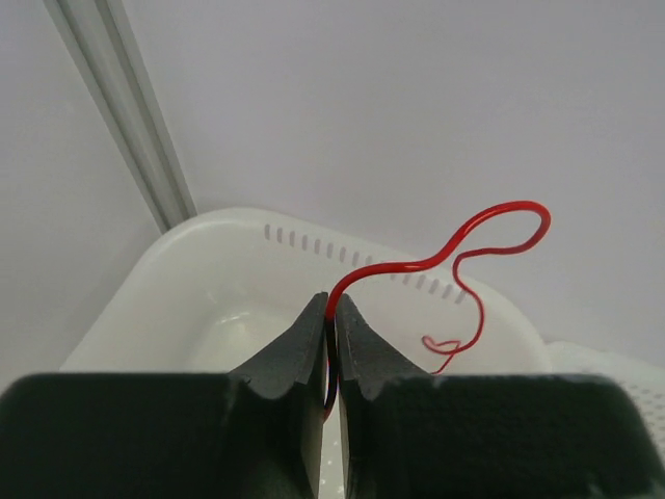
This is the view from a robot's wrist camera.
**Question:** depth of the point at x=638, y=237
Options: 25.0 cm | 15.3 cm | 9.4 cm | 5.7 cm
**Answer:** 25.0 cm

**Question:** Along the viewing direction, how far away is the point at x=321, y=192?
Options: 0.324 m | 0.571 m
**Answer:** 0.324 m

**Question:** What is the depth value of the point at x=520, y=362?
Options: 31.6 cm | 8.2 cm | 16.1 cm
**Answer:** 31.6 cm

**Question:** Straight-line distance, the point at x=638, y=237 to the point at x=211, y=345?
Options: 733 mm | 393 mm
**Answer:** 393 mm

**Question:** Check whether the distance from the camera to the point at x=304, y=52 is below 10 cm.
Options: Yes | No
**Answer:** No

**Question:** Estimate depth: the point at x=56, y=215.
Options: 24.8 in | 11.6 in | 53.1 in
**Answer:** 11.6 in

